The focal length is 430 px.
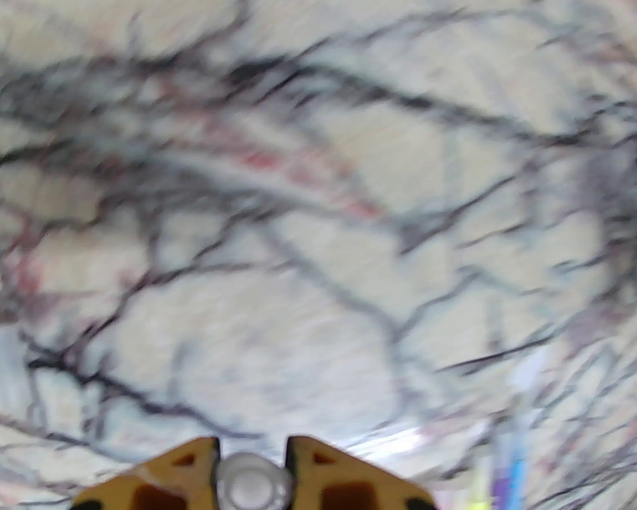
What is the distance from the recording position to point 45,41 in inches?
5.52

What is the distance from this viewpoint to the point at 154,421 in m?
0.165

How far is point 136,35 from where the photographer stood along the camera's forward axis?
15.3cm

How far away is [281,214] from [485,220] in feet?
0.355

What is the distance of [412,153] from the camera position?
19.5 cm

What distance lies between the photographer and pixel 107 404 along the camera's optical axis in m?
0.158

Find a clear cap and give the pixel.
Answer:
[253,492]

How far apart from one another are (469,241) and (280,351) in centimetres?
10.8

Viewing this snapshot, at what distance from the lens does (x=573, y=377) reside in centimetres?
24.6

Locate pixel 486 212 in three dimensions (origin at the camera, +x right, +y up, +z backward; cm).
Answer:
(8.9, 2.1, -21.0)

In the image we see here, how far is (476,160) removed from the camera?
207mm

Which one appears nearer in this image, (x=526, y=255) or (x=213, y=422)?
(x=213, y=422)

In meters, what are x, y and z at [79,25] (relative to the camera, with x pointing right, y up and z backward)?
(-0.100, 0.101, -0.145)

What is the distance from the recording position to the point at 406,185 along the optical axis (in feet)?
0.637

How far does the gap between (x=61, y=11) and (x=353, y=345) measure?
203 millimetres

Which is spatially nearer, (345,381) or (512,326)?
(345,381)

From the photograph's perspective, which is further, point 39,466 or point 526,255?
point 526,255
